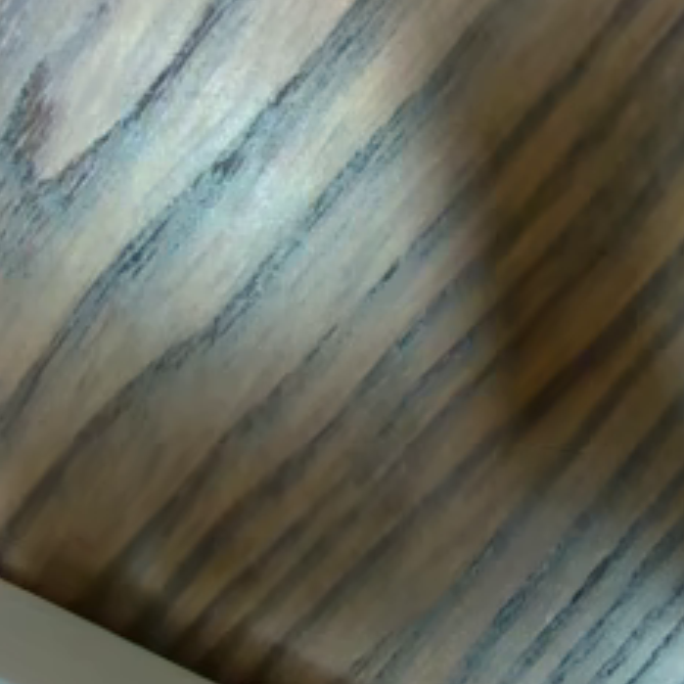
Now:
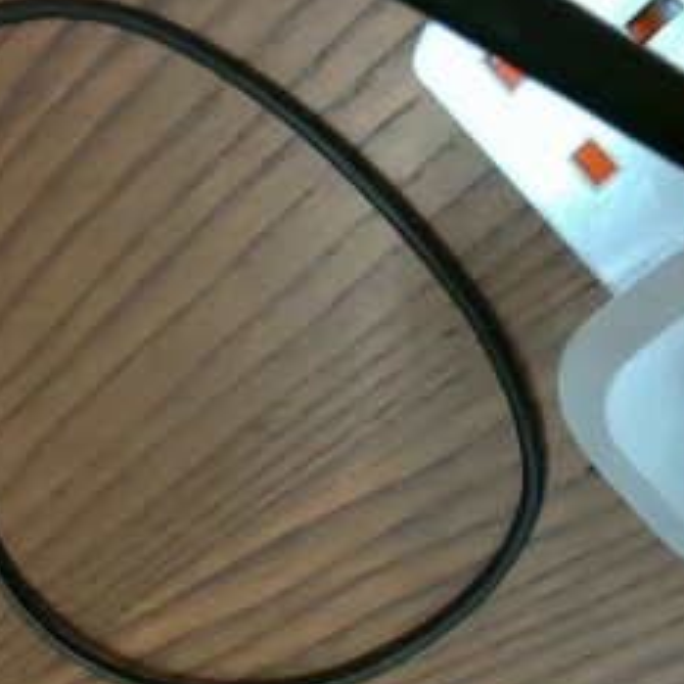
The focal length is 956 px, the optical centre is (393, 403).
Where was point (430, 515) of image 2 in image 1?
out of view
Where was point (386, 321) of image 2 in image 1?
out of view
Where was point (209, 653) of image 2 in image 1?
out of view
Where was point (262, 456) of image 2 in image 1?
out of view
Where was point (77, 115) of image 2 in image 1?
out of view
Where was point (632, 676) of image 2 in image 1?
out of view
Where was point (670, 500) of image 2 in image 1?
out of view
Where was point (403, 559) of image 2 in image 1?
out of view
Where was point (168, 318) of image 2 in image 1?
out of view
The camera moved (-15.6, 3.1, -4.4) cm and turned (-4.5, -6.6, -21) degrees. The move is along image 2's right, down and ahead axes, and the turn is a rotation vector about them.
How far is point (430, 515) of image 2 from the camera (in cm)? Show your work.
Match in image 1: out of view, so can't triangulate
Estimated depth: about 22.1 cm
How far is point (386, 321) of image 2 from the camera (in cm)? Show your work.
Match in image 1: out of view, so can't triangulate
Estimated depth: about 20.9 cm
